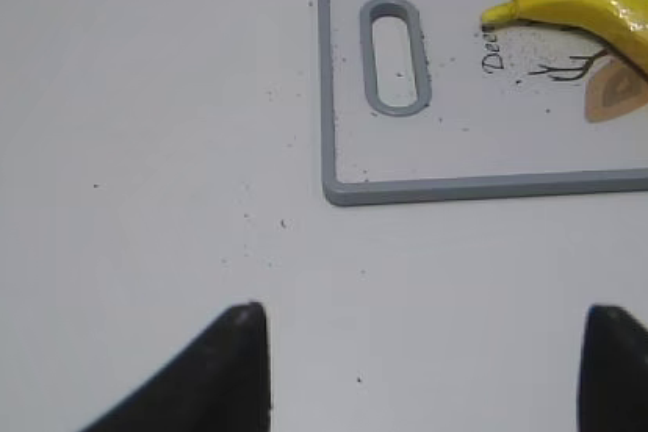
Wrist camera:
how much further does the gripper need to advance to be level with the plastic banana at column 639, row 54 14.3 inches
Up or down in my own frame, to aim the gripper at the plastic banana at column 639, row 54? down
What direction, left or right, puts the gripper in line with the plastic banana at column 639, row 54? right
